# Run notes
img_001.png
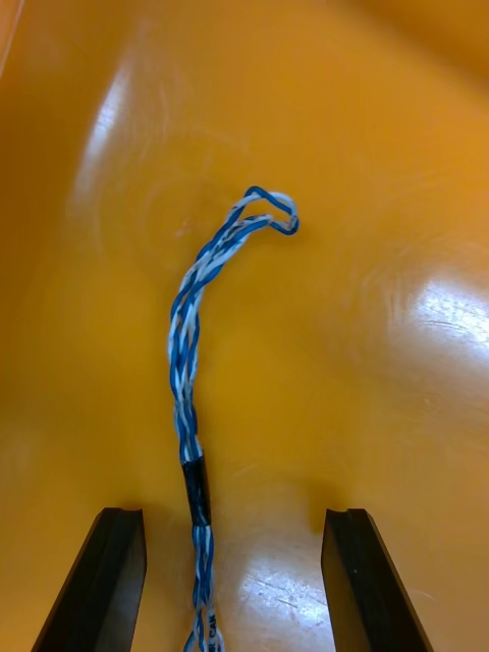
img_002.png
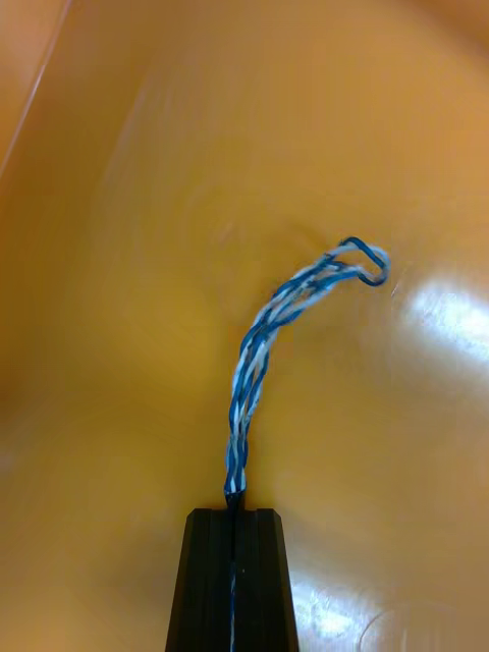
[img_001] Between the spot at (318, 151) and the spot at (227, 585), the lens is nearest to the spot at (318, 151).
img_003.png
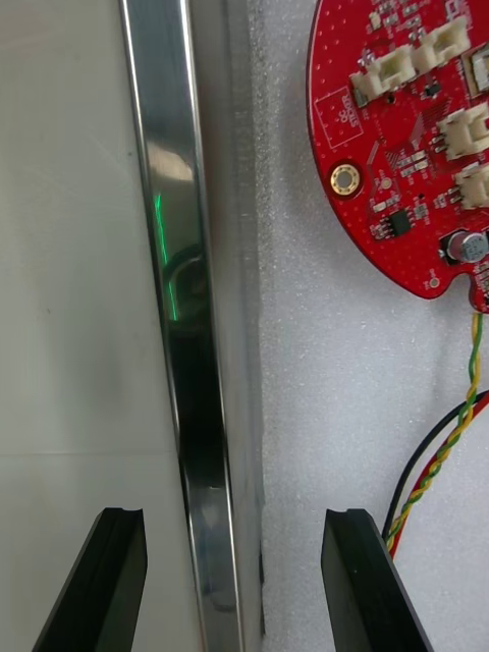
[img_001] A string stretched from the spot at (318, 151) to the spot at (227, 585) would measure 5 inches.
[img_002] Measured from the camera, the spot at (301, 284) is 4 inches away.
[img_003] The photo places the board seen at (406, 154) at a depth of 3 inches.
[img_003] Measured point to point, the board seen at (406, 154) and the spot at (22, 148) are 4 inches apart.
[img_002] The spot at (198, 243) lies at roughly 3 inches from the camera.
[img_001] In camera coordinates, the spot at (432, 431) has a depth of 4 inches.
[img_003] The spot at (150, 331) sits 5 inches from the camera.
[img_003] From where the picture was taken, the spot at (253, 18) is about 3 inches away.
